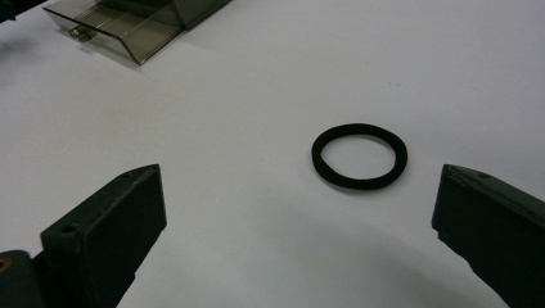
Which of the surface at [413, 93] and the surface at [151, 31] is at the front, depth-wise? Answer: I'd say the surface at [413, 93].
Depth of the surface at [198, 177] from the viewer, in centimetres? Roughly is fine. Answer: Roughly 17 cm.
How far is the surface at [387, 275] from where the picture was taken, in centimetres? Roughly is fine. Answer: Somewhere near 12 cm.
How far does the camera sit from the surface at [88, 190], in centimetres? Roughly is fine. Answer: 19 cm, roughly.
